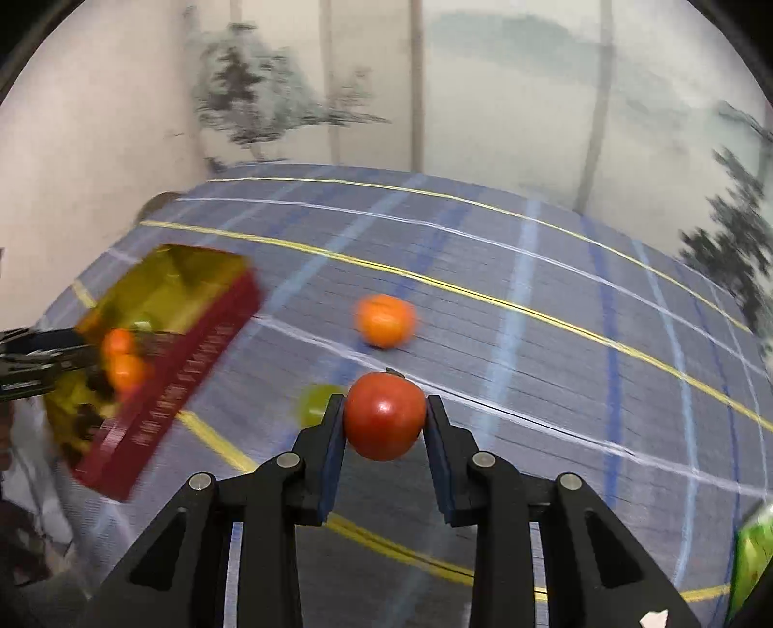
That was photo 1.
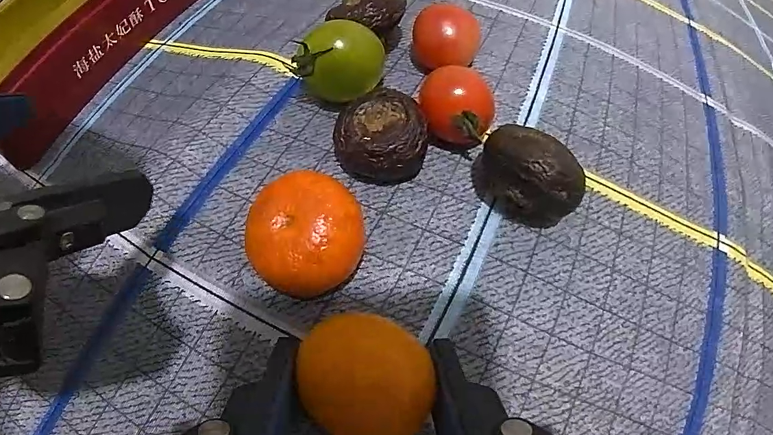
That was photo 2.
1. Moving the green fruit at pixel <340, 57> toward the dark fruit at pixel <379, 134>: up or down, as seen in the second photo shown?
Down.
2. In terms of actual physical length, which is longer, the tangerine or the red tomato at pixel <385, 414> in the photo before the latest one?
The tangerine.
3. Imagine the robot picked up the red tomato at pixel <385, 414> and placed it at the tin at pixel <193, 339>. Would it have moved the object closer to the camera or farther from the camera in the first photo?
Farther.
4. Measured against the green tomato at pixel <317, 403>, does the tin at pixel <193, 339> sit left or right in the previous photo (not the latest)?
Left.
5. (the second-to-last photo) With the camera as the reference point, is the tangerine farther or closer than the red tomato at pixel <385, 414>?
Farther.
